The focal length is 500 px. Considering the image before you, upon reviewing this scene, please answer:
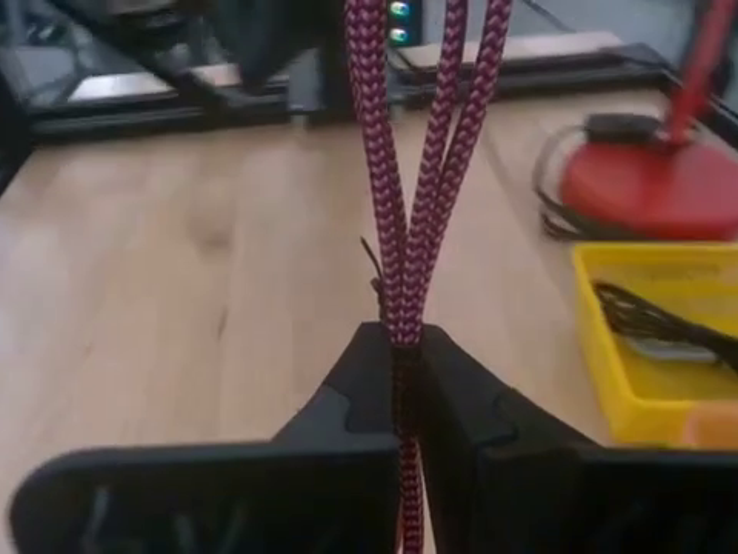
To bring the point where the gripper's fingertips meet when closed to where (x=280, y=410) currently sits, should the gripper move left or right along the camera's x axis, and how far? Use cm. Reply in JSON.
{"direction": "left", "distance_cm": 6.1}

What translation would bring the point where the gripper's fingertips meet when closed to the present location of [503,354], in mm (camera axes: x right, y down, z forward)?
(77, 31, 210)

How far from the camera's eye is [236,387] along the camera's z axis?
0.31 m

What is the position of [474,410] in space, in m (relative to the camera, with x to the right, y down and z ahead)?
(0.014, 0.018, 0.068)

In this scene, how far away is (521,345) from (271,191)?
0.861 ft

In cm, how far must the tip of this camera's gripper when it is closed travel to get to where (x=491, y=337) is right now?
23.2

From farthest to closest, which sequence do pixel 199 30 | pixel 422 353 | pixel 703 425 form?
1. pixel 199 30
2. pixel 703 425
3. pixel 422 353

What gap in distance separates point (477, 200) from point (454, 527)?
391 millimetres

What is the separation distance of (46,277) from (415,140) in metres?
0.36

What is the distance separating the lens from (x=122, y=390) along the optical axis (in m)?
0.31

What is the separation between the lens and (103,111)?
1.808 ft

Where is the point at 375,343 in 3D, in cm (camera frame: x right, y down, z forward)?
(0.1, 1.2, 9.2)

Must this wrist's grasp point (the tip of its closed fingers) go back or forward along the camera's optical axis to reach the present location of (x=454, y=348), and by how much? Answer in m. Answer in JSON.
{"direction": "back", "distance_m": 0.019}

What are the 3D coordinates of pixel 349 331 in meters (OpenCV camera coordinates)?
(-0.013, 0.037, 0.337)

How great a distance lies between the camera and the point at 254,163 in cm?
49.6

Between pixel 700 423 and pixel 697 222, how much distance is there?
20.2cm

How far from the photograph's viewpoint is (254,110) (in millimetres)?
544

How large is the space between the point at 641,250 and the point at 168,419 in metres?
0.30

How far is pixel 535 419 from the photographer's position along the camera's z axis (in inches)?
2.58

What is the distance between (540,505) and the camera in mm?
44

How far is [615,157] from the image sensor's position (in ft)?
1.40

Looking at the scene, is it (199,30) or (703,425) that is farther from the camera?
(199,30)

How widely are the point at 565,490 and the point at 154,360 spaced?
0.33m

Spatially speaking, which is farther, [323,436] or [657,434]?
[657,434]

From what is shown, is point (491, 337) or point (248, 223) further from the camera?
point (248, 223)

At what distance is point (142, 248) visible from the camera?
0.41 m

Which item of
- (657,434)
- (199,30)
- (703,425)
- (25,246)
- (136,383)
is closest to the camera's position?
(703,425)
